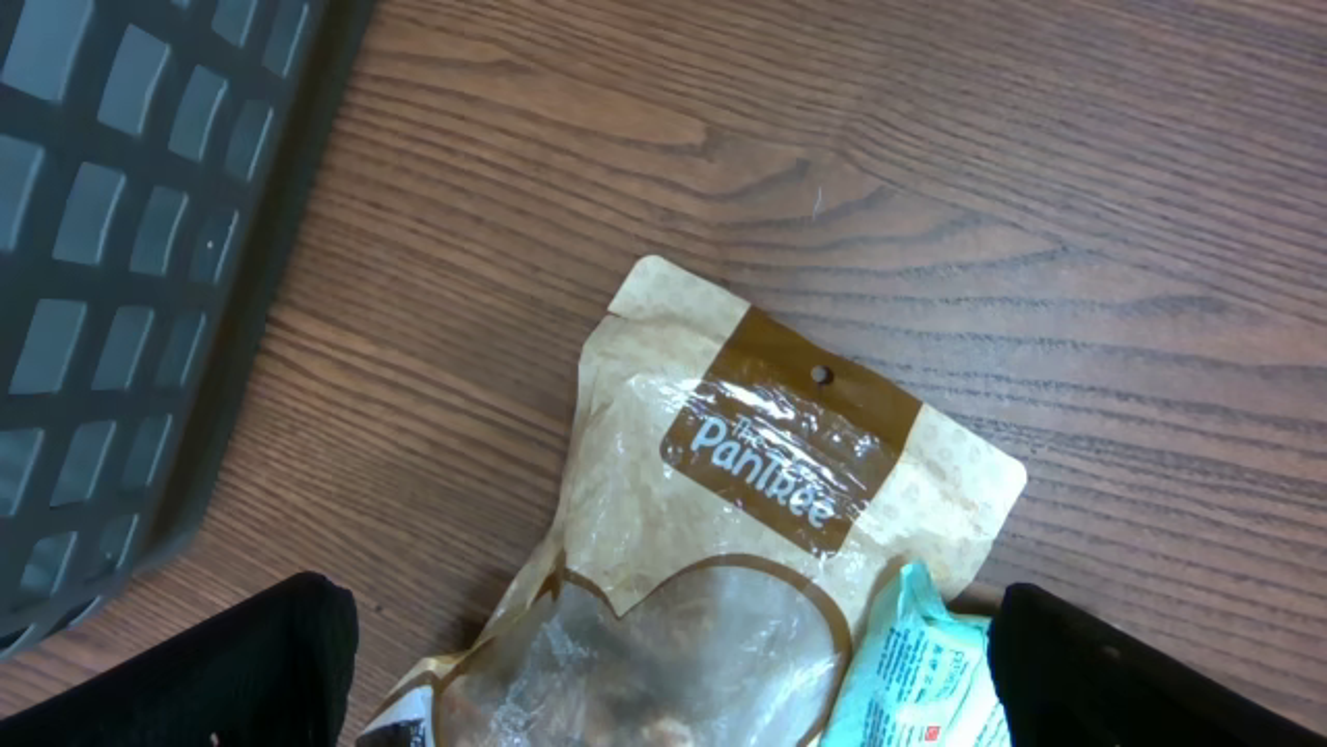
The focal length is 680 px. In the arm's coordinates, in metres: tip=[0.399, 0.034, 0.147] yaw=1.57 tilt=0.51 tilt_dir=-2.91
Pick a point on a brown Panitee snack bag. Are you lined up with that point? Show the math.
Brown Panitee snack bag: at (768, 478)
Going straight down, the gripper lands at: (713, 493)
Offset right in the picture ~ 0.018 m
Offset up in the picture ~ 0.005 m
Picture right, in the arm's axes = (cos(yaw), sin(yaw)) = (cos(1.57), sin(1.57)) = (0.001, 1.000)
Picture up, in the arm's axes = (-sin(yaw), cos(yaw)) = (-1.000, 0.001)
Move = offset right * picture right + offset up * picture up = 0.018 * (0.001, 1.000) + 0.005 * (-1.000, 0.001) = (-0.005, 0.018) m
Goal = tip + move = (0.399, 0.034) + (-0.005, 0.018) = (0.394, 0.052) m
Length of the move = sqrt((-0.005)**2 + 0.018**2) = 0.019 m
Lined up (within 0.02 m)? 0.019 < 0.02, so yes
